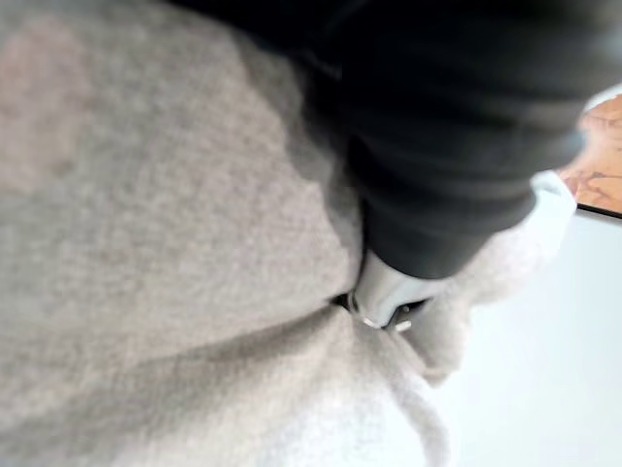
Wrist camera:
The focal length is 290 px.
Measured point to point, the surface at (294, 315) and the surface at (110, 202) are 6 centimeters apart.
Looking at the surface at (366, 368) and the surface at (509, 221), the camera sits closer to the surface at (509, 221).
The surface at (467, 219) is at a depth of 7 centimeters.
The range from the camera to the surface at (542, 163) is 6 centimeters.
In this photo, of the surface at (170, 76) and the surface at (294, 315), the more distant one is the surface at (294, 315).
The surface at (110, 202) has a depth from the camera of 6 centimeters.
